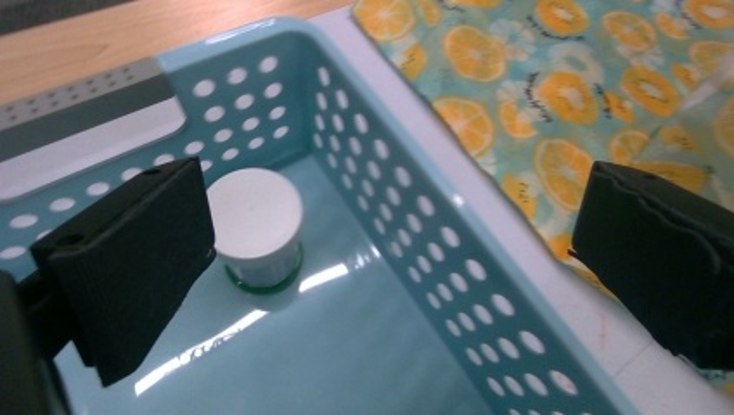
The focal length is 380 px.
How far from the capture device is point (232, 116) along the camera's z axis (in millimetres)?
181

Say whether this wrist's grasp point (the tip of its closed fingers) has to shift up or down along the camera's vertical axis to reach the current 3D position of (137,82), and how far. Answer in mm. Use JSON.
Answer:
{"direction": "up", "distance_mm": 43}

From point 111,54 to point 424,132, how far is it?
23.4 cm

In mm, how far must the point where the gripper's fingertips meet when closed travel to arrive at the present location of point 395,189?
53

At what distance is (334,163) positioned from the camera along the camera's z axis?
0.204 metres

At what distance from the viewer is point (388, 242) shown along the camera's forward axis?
0.190 m

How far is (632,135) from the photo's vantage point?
10.36 inches

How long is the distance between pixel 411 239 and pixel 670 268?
0.108 metres

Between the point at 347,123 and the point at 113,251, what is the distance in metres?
0.123

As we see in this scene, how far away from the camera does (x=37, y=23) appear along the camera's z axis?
0.913ft

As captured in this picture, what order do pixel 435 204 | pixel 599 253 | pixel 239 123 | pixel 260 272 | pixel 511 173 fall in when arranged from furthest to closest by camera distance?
pixel 511 173, pixel 239 123, pixel 260 272, pixel 435 204, pixel 599 253

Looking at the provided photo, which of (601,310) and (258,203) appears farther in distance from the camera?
(601,310)

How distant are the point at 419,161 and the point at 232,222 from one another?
0.076m

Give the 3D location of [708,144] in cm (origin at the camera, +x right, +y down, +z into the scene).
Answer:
(16.8, -3.1, 18.3)

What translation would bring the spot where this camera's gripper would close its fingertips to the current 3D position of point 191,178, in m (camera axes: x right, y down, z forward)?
(-0.042, -0.001, -0.028)

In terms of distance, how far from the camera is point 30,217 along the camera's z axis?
0.522 ft

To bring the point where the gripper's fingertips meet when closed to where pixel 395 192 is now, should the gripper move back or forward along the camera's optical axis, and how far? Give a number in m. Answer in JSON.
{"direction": "forward", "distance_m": 0.053}

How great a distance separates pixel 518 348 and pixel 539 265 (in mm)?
93

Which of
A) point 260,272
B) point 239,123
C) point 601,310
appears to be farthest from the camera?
point 601,310

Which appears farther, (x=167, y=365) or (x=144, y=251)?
(x=167, y=365)

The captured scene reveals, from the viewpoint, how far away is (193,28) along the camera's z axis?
29.0cm

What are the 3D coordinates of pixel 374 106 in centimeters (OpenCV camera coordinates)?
(0.3, -3.9, 14.6)

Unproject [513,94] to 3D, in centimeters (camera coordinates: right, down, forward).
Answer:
(10.4, -8.1, 26.7)

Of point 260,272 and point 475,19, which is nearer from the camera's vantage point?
point 260,272

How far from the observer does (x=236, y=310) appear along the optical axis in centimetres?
18.4

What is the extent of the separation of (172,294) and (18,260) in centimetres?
15.6

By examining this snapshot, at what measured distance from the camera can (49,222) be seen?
166 millimetres
